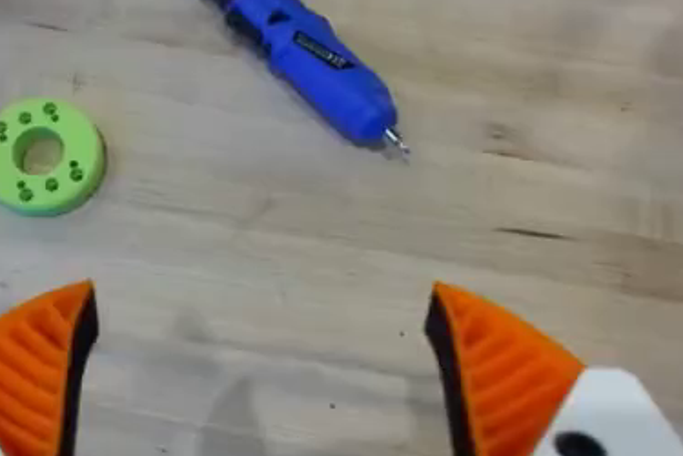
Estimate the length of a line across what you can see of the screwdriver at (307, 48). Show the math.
Actual size ≈ 5.3 cm
Edges: (281, 75), (331, 25)
Apparent size = √((331 − 281)² + (75 − 25)²) = 71 px
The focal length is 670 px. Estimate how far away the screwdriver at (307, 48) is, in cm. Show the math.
Distance from the camera = focal length × actual size / apparent size = 670 × 5.3 / 71 = 50.0 cm
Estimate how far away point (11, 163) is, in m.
0.489
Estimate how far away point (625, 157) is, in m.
0.513
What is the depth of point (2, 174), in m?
0.486
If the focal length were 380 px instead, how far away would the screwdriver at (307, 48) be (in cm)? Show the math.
Distance from the camera = focal length × actual size / apparent size = 380 × 5.3 / 71 = 28.4 cm
